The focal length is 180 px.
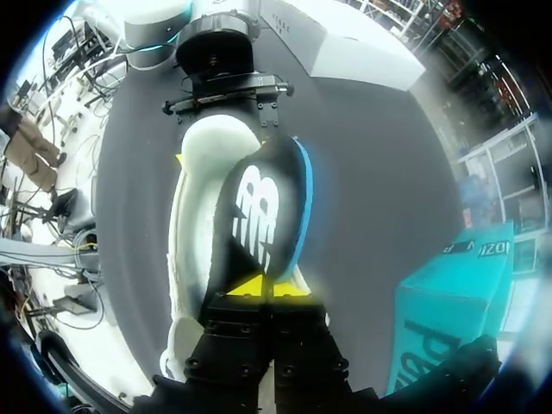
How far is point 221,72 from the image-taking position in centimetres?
13.9

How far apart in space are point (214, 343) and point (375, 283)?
0.219 meters

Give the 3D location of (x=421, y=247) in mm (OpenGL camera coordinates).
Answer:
(243, -61, -214)

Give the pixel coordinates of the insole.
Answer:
[259, 207]

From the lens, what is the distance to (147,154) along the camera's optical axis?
0.201 meters

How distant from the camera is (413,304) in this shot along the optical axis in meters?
0.155

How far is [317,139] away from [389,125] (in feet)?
0.536

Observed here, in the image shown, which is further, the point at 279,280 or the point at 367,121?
the point at 367,121

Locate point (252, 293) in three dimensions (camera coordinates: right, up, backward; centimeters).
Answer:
(-0.9, -4.3, -8.6)

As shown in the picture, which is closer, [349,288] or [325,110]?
[349,288]

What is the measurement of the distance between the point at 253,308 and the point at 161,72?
16.13 inches

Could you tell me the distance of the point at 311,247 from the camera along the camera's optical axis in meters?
0.199

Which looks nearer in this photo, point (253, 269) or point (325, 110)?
point (253, 269)

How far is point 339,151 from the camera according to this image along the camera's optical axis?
0.226 meters

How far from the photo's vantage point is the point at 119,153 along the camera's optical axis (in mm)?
197

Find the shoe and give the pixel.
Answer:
[194,172]

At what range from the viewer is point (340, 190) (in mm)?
215

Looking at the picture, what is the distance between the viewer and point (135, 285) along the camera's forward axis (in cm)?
16.7

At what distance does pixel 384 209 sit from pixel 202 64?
0.273 metres
